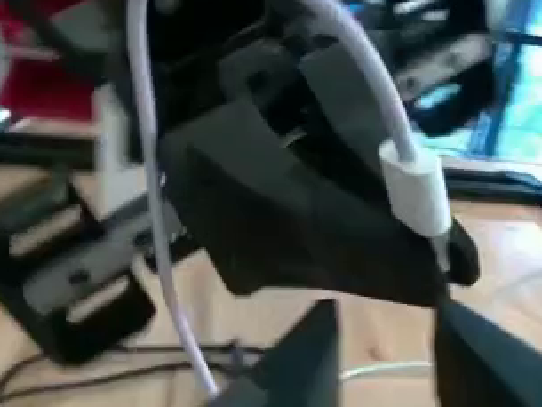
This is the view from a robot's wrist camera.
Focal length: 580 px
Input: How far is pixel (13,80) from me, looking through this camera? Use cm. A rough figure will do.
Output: approx. 225 cm
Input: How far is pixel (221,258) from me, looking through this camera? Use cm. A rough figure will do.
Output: approx. 17 cm
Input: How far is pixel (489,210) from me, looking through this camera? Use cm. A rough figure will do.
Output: approx. 73 cm
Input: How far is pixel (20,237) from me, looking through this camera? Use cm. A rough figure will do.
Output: approx. 16 cm
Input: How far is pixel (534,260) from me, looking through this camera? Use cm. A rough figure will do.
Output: approx. 60 cm
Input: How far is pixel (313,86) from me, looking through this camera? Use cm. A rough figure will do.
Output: approx. 16 cm
